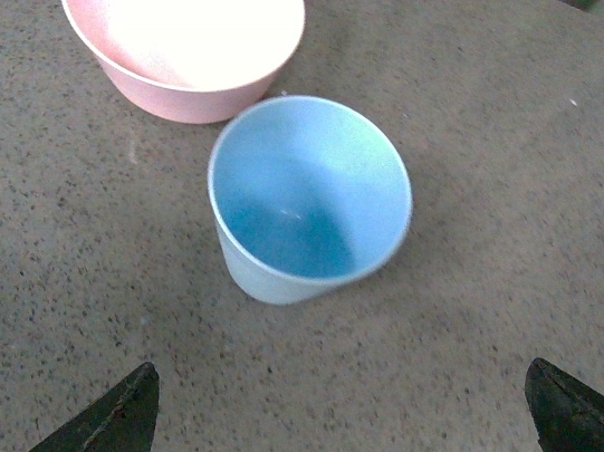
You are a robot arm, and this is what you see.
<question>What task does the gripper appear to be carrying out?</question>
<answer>Reaching for a blue cup</answer>
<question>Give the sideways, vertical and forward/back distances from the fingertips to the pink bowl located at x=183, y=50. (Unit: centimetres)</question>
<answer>left by 8.0; up by 5.3; forward by 21.8</answer>
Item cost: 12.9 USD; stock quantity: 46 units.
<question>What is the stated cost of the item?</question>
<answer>The stated cost of the item is 12.9 USD.</answer>
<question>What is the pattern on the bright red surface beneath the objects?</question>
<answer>The surface is not bright red; it is grey with pale speckles.</answer>
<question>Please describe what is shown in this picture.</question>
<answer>A light blue cup and a partly visible pink bowl rest on a grey speckled surface, with the dark tips of a gripper at the lower corners.</answer>
